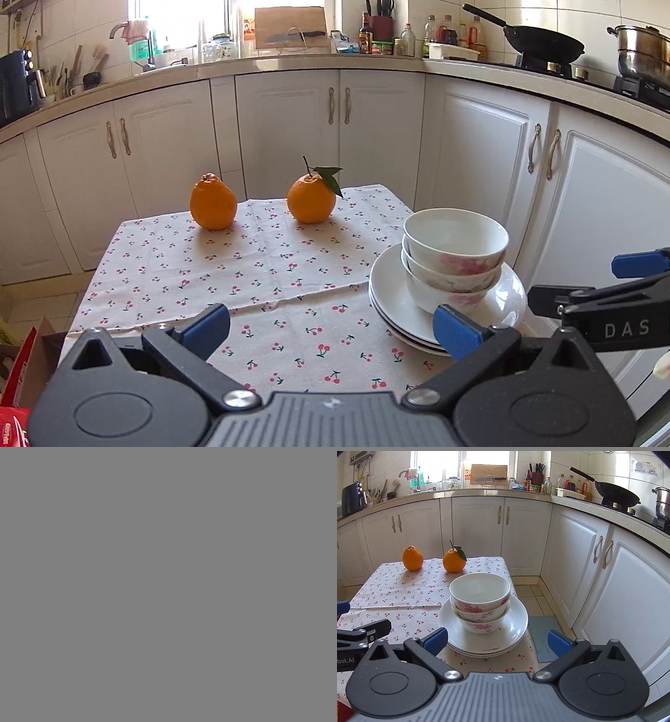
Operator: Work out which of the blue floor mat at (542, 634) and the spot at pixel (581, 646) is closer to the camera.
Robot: The spot at pixel (581, 646).
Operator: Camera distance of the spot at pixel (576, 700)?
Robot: 0.036 m.
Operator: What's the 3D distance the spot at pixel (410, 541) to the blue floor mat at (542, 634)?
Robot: 1.226 m.
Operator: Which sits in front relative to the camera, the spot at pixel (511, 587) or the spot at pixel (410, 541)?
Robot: The spot at pixel (511, 587).
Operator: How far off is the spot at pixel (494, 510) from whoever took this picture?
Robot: 1.010 m.
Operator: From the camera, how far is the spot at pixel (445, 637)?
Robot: 0.124 m.
